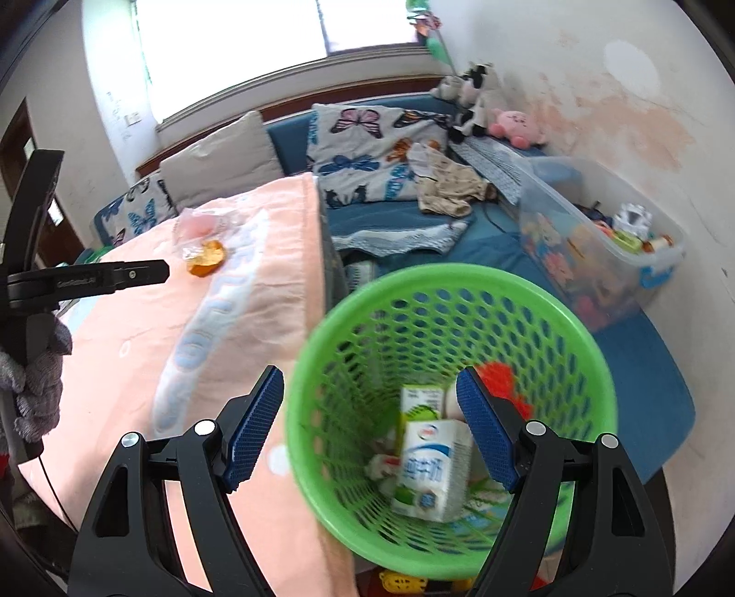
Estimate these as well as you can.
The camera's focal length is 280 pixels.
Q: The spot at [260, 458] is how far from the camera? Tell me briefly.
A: Looking through the camera, the spot at [260, 458] is about 17.4 cm away.
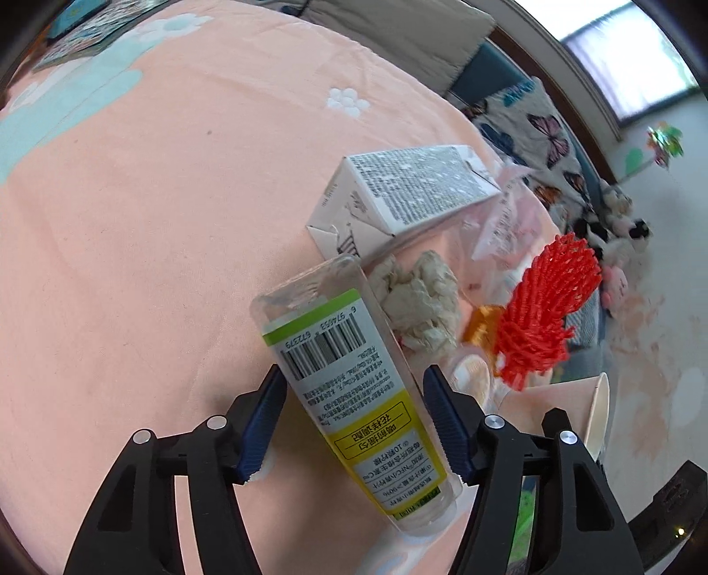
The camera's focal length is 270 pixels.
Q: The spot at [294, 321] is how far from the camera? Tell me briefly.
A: Looking through the camera, the spot at [294, 321] is about 8.8 cm away.
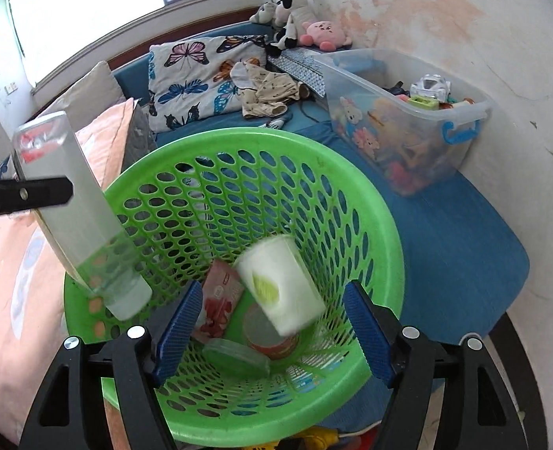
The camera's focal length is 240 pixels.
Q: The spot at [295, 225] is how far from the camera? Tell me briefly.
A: Looking through the camera, the spot at [295, 225] is about 30.1 cm away.
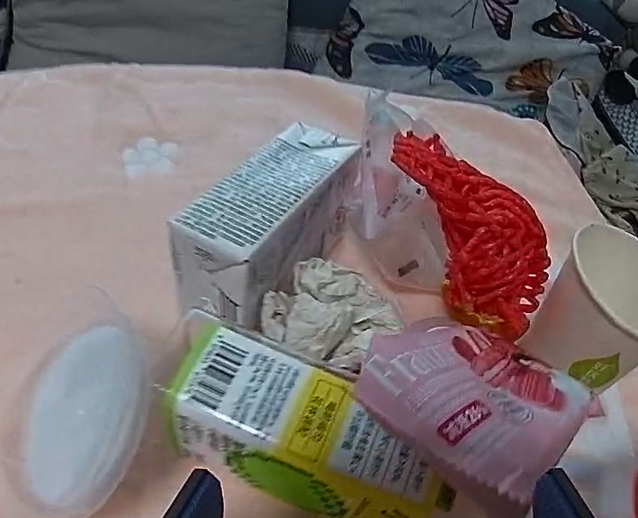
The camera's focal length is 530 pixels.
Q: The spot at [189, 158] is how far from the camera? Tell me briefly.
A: Looking through the camera, the spot at [189, 158] is about 35.0 cm away.
